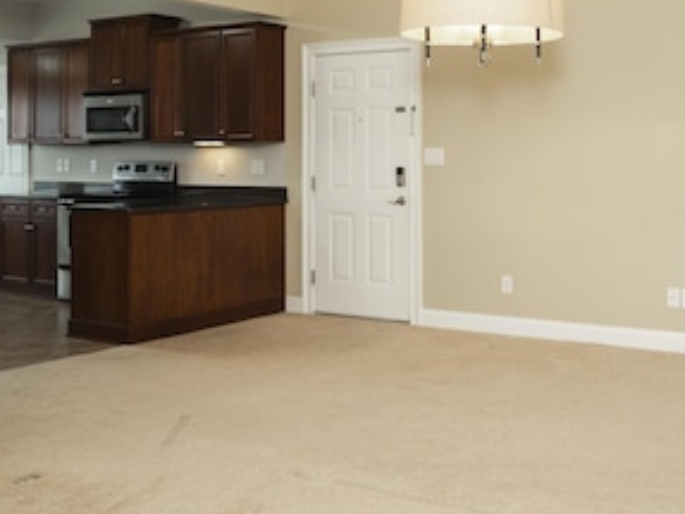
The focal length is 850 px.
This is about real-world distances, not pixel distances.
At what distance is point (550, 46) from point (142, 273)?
3.21 meters

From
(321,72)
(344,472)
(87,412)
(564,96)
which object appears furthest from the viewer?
(321,72)

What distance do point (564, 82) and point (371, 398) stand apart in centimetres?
258

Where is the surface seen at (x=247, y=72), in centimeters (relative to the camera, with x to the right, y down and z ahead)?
(-75, -151, 708)

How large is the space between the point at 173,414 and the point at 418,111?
3.03 meters

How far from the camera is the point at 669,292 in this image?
525 centimetres

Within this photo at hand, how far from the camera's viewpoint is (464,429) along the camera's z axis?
3981 millimetres

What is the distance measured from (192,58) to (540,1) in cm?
442

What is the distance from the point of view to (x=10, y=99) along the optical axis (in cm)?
938

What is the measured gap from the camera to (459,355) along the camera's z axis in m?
5.48

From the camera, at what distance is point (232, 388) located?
4.88 meters

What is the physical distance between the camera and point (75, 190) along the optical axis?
892 centimetres

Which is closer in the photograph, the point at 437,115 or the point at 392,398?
the point at 392,398

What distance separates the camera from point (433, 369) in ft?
16.9

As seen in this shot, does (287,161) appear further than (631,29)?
Yes

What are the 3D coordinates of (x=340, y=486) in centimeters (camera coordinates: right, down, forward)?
(1, 87, 336)

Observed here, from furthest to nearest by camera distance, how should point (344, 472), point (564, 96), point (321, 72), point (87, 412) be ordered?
point (321, 72) → point (564, 96) → point (87, 412) → point (344, 472)

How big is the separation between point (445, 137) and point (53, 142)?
14.6 ft

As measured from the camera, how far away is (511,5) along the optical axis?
11.7 ft

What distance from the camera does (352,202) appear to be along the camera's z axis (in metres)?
6.86

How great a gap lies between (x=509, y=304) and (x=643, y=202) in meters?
1.27

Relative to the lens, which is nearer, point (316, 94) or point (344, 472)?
point (344, 472)

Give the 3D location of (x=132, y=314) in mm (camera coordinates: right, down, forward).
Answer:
(-1371, 371, 6142)
